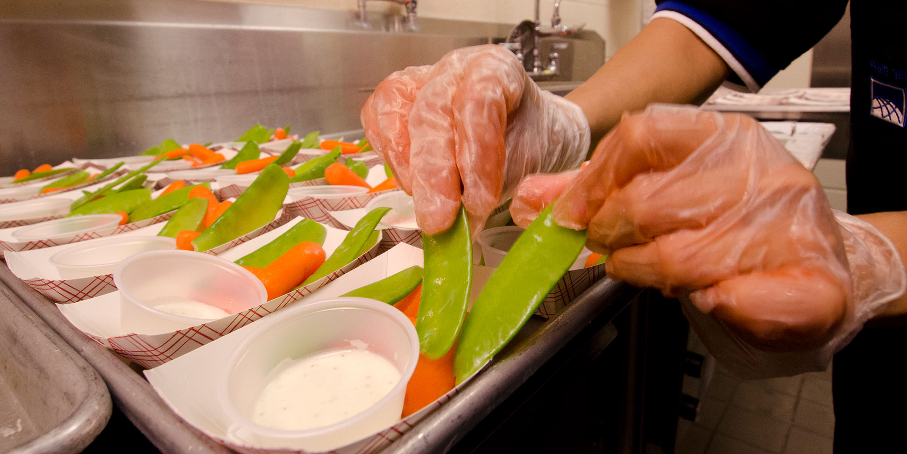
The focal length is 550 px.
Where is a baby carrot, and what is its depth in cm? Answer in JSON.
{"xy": [290, 269], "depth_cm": 28.2}
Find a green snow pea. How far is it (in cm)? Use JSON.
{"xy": [515, 292], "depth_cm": 22.9}
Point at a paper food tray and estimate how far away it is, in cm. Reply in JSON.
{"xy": [199, 335], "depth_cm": 22.5}
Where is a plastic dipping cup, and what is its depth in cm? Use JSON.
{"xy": [181, 285], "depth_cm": 27.1}
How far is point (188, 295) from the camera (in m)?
0.27
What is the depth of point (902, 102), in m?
0.30
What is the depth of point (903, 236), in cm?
22.7
